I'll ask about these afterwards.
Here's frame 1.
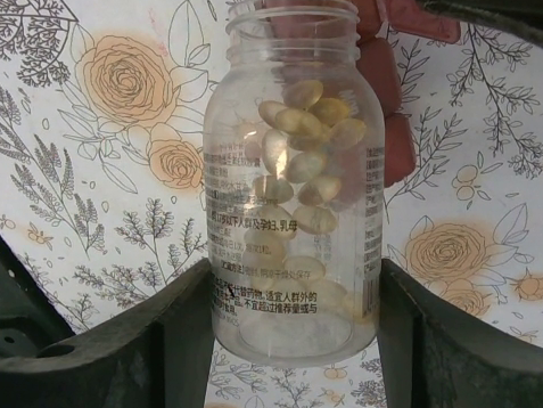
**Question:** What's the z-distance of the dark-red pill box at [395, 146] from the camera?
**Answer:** 164 millimetres

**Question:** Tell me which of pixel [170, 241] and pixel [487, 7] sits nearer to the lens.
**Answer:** pixel [487, 7]

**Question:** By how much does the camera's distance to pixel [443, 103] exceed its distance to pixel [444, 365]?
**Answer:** 108 millimetres

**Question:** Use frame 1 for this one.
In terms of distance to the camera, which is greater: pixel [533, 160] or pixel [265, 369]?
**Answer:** pixel [265, 369]

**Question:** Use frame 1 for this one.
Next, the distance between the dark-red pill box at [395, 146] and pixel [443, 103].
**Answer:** 36 millimetres

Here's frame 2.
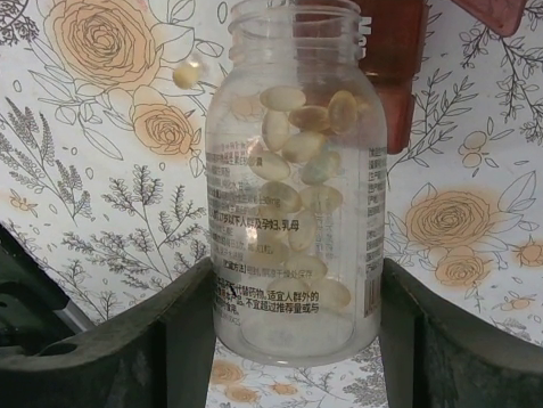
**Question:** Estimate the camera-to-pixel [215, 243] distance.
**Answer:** 121 millimetres

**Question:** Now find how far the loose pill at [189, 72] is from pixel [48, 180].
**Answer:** 99 millimetres

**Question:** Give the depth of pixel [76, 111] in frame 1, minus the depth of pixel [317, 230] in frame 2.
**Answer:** 92 millimetres

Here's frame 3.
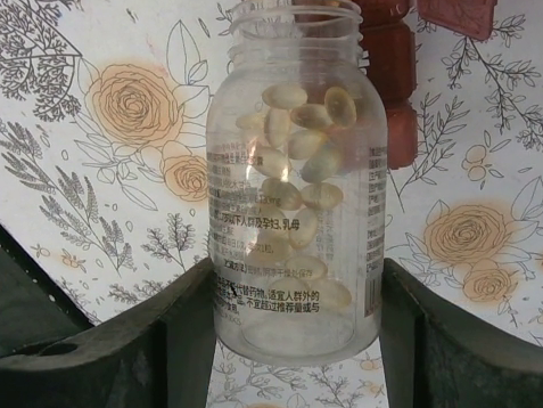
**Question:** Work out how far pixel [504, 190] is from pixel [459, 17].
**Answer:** 109 millimetres

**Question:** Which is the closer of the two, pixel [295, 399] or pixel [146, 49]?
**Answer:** pixel [146, 49]

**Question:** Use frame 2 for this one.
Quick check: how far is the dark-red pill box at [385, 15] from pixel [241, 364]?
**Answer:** 276 millimetres

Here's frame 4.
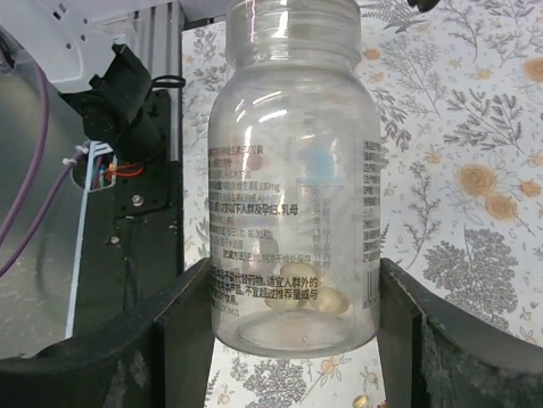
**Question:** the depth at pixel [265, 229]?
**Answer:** 112 millimetres

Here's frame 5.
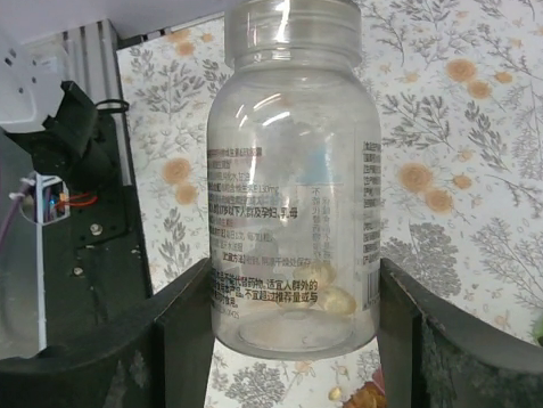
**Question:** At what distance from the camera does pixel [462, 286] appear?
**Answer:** 461 millimetres

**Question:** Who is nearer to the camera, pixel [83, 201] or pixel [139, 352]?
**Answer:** pixel [139, 352]

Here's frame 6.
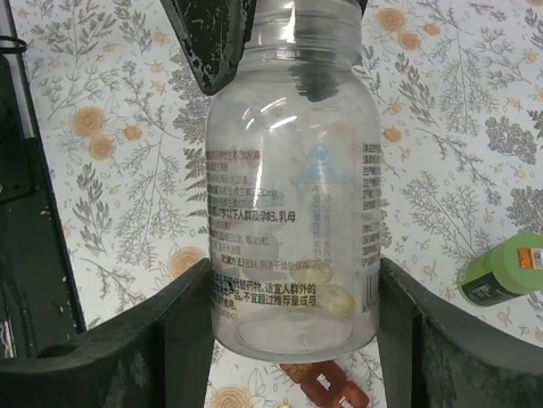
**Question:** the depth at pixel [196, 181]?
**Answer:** 506 millimetres

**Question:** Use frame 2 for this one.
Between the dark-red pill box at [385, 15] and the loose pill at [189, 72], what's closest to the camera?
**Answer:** the dark-red pill box

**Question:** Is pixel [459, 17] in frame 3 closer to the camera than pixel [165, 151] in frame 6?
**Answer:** yes

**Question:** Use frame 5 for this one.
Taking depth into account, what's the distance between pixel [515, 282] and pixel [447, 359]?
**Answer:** 449 millimetres

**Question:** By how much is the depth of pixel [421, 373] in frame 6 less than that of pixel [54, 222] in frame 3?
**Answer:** 158 millimetres

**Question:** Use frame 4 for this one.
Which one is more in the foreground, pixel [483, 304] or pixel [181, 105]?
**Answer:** pixel [483, 304]

